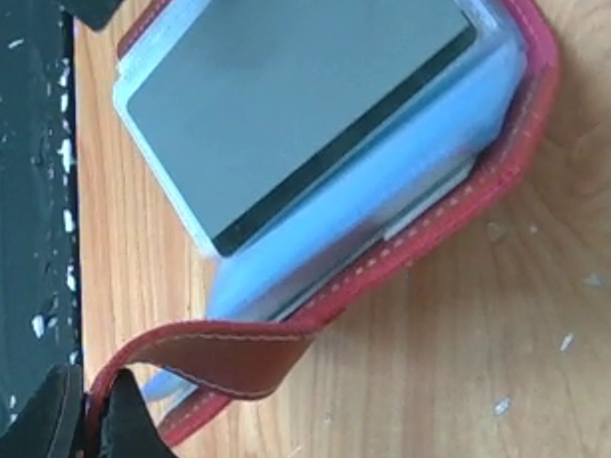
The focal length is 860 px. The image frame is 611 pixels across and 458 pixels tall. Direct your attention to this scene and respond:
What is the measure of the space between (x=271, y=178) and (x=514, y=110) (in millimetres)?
58

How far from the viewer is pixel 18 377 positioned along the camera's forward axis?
0.311 meters

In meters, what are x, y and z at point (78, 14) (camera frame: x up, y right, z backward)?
(0.049, -0.052, -0.193)

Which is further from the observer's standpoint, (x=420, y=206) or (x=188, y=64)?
(x=188, y=64)

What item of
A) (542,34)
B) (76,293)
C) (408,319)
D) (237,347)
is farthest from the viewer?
(76,293)

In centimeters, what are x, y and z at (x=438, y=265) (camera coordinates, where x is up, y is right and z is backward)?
(-0.9, 3.0, -21.3)

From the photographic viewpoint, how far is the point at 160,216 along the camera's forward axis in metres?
0.266

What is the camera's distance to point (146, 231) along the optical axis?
0.269 meters

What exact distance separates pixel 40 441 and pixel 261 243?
12.2 centimetres

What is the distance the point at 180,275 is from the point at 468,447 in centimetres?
9.9

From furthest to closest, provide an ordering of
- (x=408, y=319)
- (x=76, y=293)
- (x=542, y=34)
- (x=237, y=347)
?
(x=76, y=293) → (x=408, y=319) → (x=542, y=34) → (x=237, y=347)

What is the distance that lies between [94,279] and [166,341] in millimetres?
156

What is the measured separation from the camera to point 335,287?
20.2cm

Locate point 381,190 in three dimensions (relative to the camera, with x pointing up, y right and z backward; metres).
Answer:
(0.008, 0.016, -0.201)

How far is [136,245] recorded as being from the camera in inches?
10.72

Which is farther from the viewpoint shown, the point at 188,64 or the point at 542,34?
the point at 188,64

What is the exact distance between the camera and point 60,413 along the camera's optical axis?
0.113 metres

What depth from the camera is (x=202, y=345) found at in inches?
5.57

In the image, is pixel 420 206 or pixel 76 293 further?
pixel 76 293

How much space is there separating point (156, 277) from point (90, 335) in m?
0.039

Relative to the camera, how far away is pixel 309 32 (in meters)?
0.210

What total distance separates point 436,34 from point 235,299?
0.079m

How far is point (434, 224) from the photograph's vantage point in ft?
0.639
